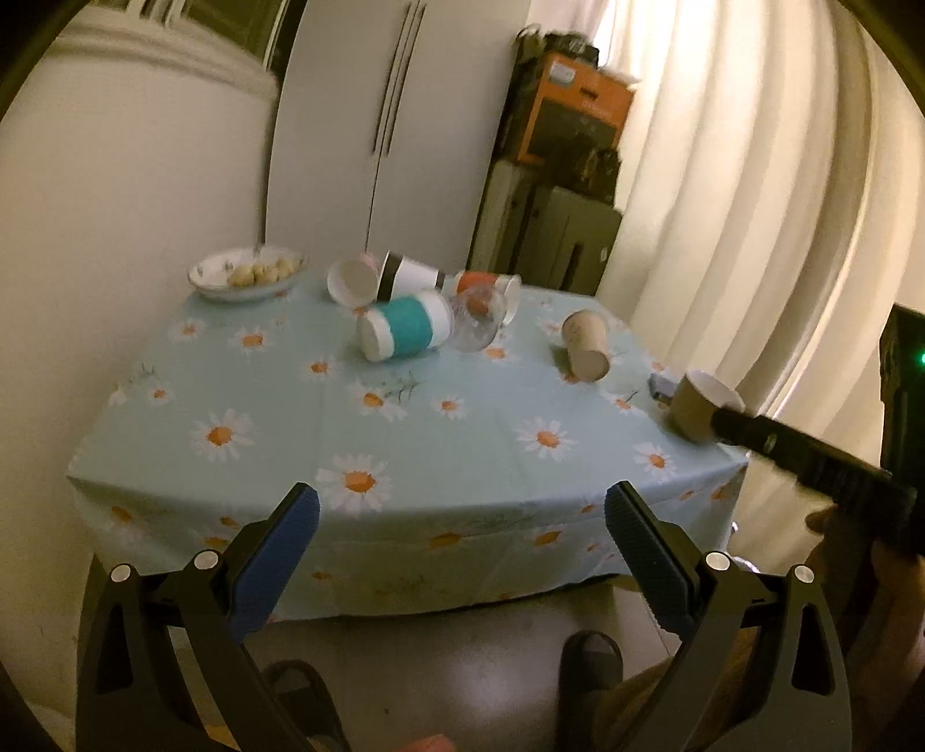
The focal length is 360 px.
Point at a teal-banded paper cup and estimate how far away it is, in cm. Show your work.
Location: (403, 327)
Edges: (359, 341), (451, 311)
Span in the image = sqrt((451 - 359)**2 + (341 - 311)**2) = 97 px
Real span ~ 10.7 cm
Depth = focal length * real span / span in the image = 360 * 10.7 / 97 = 39.7 cm
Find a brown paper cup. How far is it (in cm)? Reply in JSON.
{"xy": [585, 327], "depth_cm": 45.5}
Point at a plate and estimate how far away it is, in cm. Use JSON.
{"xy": [207, 275], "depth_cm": 45.4}
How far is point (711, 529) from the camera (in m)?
0.395
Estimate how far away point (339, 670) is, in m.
0.410
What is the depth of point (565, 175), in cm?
110.4
